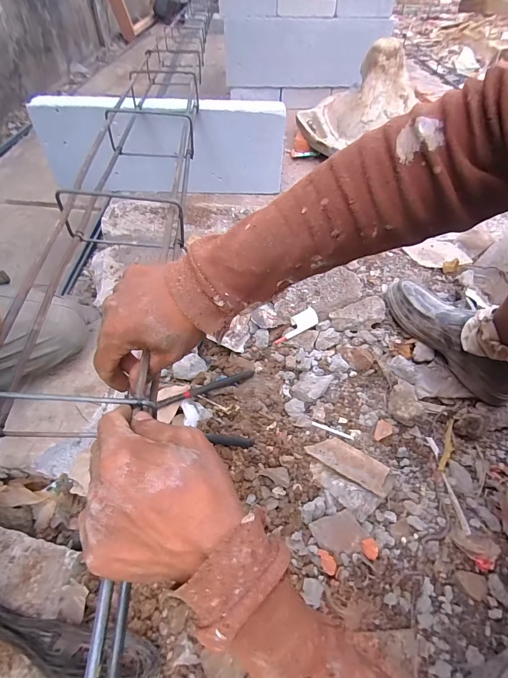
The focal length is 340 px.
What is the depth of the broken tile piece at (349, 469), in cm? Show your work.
Edge pixels: (305, 447), (388, 493)
Physical span ≈ 12.9 cm
Span in the image = √((388 - 305)² + (493 - 447)²) = 95 px
Distance from the camera = focal length × physical span / span in the image = 340 × 12.9 / 95 = 46.2 cm
